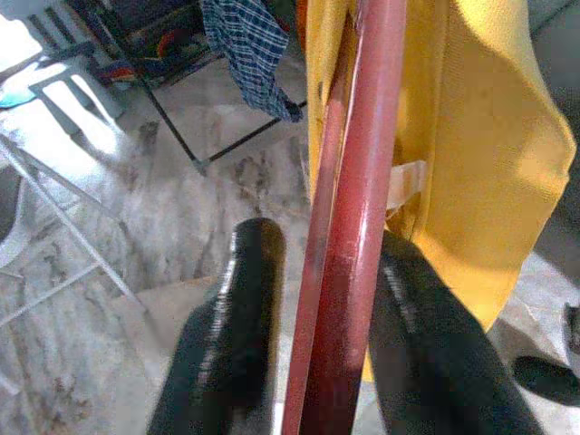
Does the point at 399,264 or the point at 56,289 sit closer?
the point at 399,264

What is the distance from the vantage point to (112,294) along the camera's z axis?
1063mm

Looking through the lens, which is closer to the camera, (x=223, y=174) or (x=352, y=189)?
(x=352, y=189)

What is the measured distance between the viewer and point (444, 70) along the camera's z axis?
4.33 inches

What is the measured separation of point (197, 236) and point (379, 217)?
1070mm

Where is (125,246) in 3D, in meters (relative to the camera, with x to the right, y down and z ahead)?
(-0.528, 0.089, 1.158)

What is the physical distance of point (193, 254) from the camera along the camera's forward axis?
1.059 metres

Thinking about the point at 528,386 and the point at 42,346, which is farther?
the point at 42,346

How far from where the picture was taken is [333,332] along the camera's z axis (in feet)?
0.208

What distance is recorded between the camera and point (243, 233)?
0.279 feet

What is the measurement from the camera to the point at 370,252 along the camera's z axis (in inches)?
2.53

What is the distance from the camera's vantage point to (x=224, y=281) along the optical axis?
0.236ft

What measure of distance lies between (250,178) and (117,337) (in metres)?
0.591

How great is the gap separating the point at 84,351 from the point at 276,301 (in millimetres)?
1124

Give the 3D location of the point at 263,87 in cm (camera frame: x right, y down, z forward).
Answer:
(-6.0, -26.3, 74.1)

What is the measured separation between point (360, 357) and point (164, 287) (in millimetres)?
1043

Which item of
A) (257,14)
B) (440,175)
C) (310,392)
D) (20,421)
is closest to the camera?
(310,392)

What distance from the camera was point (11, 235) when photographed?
0.739 meters

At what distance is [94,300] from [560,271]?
1.186m

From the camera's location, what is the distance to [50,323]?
1.073 m

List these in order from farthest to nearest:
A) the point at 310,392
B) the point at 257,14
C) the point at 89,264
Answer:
the point at 89,264 → the point at 257,14 → the point at 310,392

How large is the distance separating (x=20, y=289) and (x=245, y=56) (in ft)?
3.538

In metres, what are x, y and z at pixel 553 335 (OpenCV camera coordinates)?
(0.510, 0.231, 0.717)
